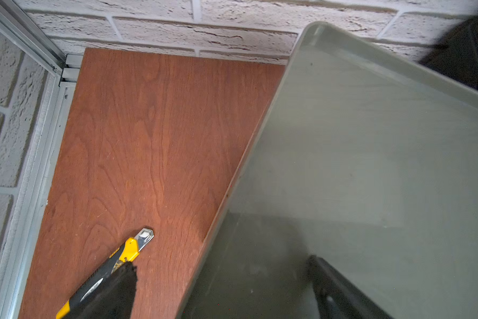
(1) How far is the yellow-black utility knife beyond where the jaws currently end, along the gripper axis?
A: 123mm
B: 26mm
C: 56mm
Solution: A
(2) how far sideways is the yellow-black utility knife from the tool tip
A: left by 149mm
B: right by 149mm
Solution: A
